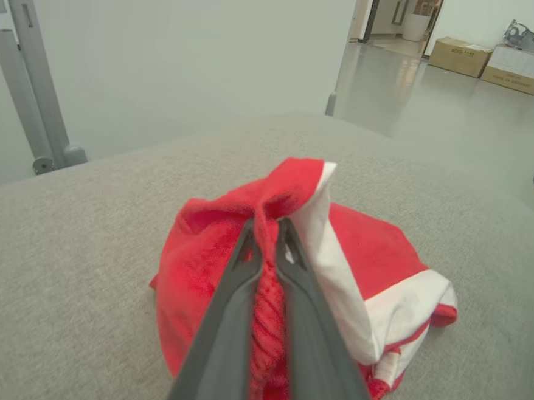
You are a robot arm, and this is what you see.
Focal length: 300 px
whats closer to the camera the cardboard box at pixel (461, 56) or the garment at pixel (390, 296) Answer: the garment
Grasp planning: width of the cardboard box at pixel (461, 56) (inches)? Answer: 11.7 in
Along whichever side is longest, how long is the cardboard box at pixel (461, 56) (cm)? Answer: 52.8 cm
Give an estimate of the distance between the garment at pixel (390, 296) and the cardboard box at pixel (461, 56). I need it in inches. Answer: 150.4 in
